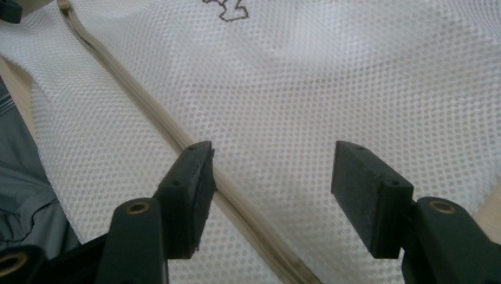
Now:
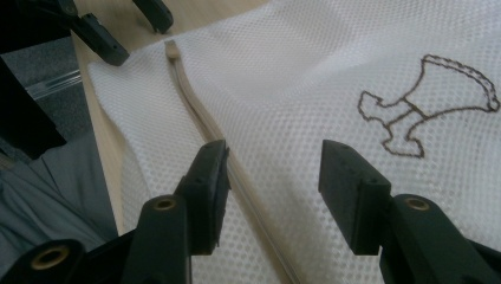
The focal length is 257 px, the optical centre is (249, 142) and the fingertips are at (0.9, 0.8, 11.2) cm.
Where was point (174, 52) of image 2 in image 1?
[64, 3]
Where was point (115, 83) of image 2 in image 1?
[14, 38]
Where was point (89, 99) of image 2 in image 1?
out of view
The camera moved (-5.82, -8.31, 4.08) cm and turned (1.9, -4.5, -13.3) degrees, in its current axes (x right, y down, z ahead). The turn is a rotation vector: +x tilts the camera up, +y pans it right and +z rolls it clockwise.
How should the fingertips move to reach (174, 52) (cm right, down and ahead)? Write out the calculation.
Same point in image 1: (64, 3)
Lens distortion: small
With the camera's turn undone = (64, 3) rotated by (-1.9, 4.5, 13.3) degrees = (129, -14)
Disparity in y = -14 - 52 = -66 px
Pixels from centre = -14 - 142 = -156 px
Depth = (focal length × move down - pixels from centre × move ahead) / disparity = (257 × (-8.31) - (-156) × 4.08) / (-66) = (-2135.67 - (-636.48)) / (-66) = -1499.19 / (-66) = 22.7 cm
Right of the camera = (x - centre x) × depth / focal length = (174 - 249) × 22.7 / 257 = -6.6 cm
Down from the camera = (y - centre y) × depth / focal length = (52 - 142) × 22.7 / 257 = -7.9 cm
From the fingertips = (right, down, depth) - fingertips = (-6.6, -7.9, 22.7) - (0.9, 0.8, 11.2) = (-7.5, -8.7, 11.5) cm
Is that point where the fingertips would close? no
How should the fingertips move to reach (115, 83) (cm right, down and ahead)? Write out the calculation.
Same point in image 1: (14, 38)
Lens distortion: small
With the camera's turn undone = (14, 38) rotated by (-1.9, 4.5, 13.3) degrees = (78, 9)
Disparity in y = 9 - 83 = -74 px
Pixels from centre = 9 - 142 = -133 px
Depth = (focal length × move down - pixels from centre × move ahead) / disparity = (257 × (-8.31) - (-133) × 4.08) / (-74) = (-2135.67 - (-542.64)) / (-74) = -1593.03 / (-74) = 21.5 cm
Right of the camera = (x - centre x) × depth / focal length = (115 - 249) × 21.5 / 257 = -11.2 cm
Down from the camera = (y - centre y) × depth / focal length = (83 - 142) × 21.5 / 257 = -4.9 cm
From the fingertips = (right, down, depth) - fingertips = (-11.2, -4.9, 21.5) - (0.9, 0.8, 11.2) = (-12.1, -5.7, 10.3) cm
Is that point where the fingertips would close? no
